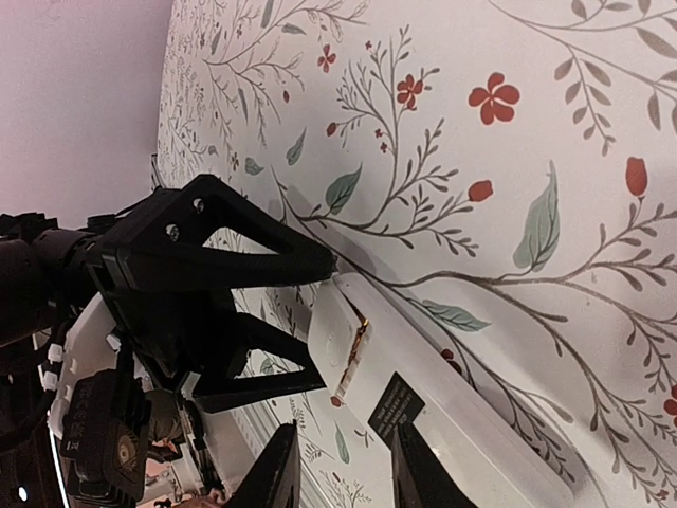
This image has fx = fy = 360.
The distance from the camera to pixel column 559, row 43 is 7.5cm.
The z-distance from the camera to pixel column 296, row 44 is 17.6cm.
The distance of pixel column 533, row 439 from pixel column 296, row 44 is about 21.3cm.
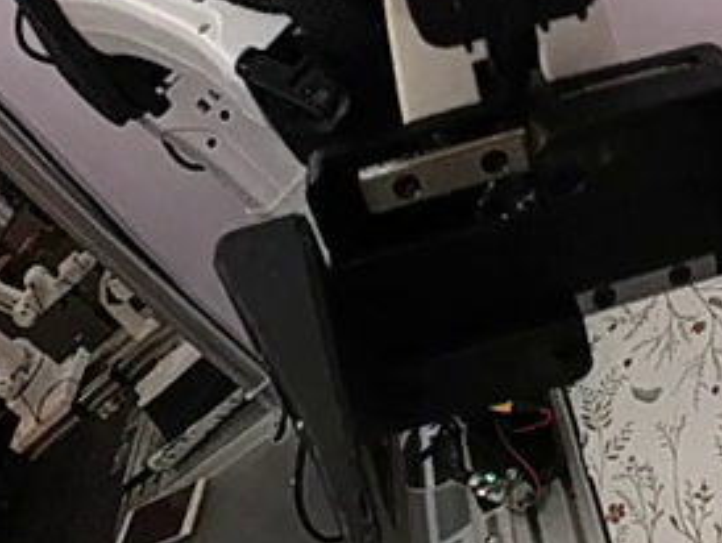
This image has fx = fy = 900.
The distance from the camera to pixel column 246, row 510 is 84.0cm.
The z-distance from the camera to pixel column 422, row 409 is 21.1cm.
The distance of pixel column 409, row 133 from pixel column 422, row 409 is about 6.5cm.
